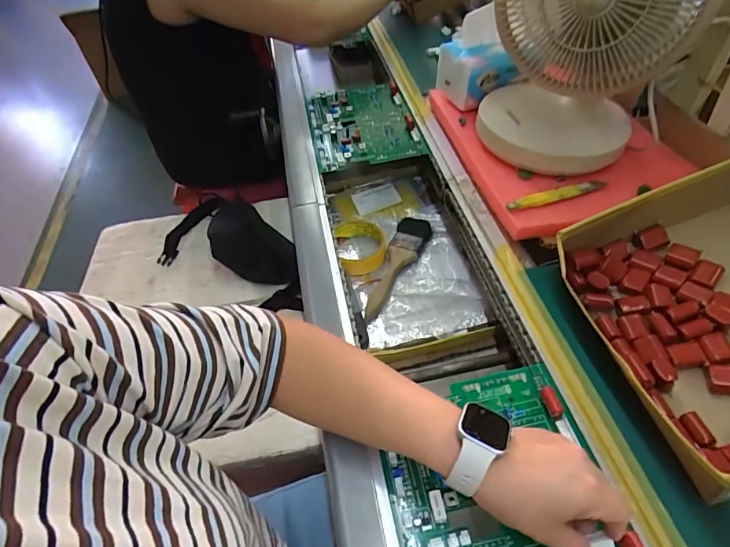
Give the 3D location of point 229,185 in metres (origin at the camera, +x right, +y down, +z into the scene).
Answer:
(-0.305, -0.199, 0.998)

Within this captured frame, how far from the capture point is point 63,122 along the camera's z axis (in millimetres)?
2246

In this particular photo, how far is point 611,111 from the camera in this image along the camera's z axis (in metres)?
0.61

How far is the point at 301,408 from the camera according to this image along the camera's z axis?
367 millimetres

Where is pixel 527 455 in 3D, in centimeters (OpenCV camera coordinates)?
(11.4, 12.8, 31.1)

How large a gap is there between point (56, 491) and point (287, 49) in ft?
2.38

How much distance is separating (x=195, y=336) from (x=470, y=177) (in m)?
0.43

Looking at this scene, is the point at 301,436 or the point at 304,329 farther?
the point at 301,436

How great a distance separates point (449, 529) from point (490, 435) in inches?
3.88

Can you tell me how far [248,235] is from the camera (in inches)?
31.32

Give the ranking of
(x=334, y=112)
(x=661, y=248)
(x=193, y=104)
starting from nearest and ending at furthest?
(x=661, y=248) → (x=334, y=112) → (x=193, y=104)

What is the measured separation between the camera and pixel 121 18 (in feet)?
2.63

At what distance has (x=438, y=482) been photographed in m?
0.38

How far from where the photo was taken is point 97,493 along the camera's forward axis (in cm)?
21.4

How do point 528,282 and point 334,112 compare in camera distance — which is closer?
point 528,282

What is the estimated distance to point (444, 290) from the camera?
597 mm

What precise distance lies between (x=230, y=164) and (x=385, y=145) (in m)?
0.40

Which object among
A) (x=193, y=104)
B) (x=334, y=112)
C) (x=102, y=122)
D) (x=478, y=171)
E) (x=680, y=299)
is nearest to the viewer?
(x=680, y=299)

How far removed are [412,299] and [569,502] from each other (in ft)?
1.10

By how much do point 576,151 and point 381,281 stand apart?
30.6 centimetres

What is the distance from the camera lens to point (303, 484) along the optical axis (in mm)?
540

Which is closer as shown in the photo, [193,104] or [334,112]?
[334,112]

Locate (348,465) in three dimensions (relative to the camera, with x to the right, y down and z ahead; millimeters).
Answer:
(-14, 163, 376)
